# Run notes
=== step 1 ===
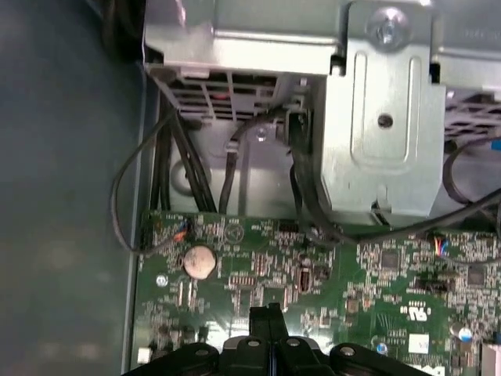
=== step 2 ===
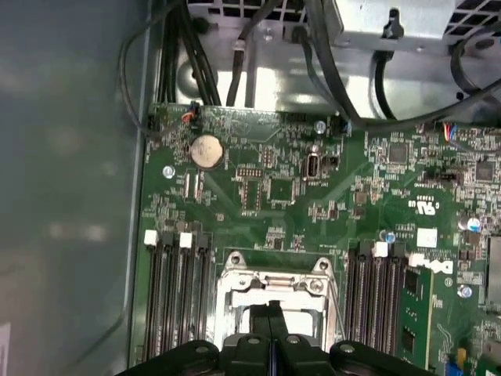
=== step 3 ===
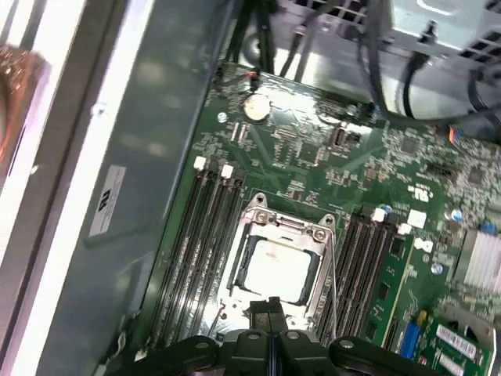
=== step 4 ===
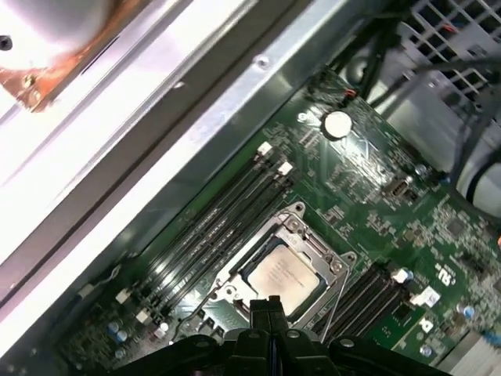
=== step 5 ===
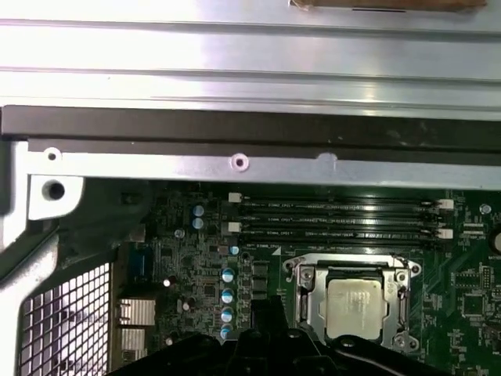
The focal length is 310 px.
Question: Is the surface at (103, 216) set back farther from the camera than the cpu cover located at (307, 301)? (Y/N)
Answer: N

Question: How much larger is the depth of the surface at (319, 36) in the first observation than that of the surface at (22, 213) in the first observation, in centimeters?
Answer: approximately 2.6 cm

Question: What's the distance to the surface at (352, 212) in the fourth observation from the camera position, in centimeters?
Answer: approximately 24.0 cm

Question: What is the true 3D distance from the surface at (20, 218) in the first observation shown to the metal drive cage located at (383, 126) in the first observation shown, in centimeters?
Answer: approximately 13.1 cm

